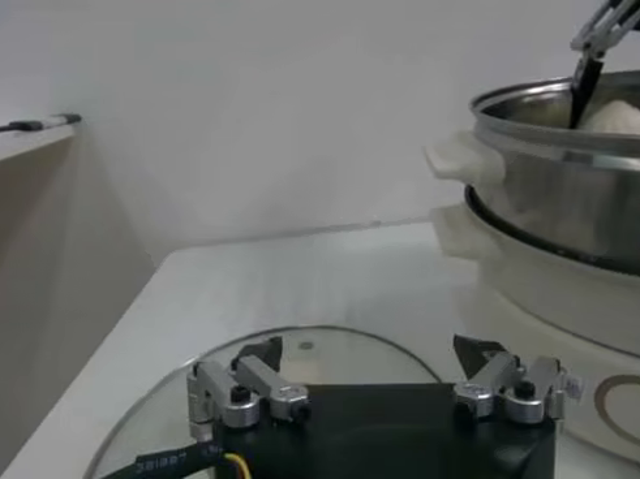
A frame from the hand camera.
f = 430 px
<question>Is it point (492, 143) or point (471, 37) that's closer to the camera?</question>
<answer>point (492, 143)</answer>
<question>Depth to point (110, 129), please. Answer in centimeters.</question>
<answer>63.9 centimeters</answer>
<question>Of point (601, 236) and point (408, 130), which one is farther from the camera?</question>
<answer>point (408, 130)</answer>
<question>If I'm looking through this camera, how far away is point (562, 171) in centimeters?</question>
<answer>22.7 centimeters</answer>
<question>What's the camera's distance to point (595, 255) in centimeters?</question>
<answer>22.9 centimeters</answer>
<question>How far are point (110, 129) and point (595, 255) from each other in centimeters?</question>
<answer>63.6 centimeters</answer>
